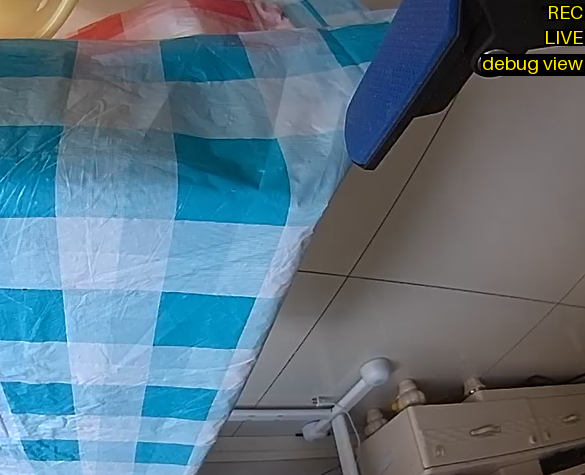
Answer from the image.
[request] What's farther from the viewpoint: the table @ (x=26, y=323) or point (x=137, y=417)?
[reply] Point (x=137, y=417) is the farther one.
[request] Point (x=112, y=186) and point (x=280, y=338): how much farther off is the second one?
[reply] Roughly 91.8 cm.
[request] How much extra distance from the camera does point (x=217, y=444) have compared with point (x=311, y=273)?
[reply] It's 42.5 cm farther away.
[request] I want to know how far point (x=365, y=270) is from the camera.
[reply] About 101.5 cm from the camera.
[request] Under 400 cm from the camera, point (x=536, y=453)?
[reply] yes
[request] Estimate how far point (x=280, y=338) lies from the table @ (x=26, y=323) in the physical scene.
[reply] Around 89.8 cm, point to point.
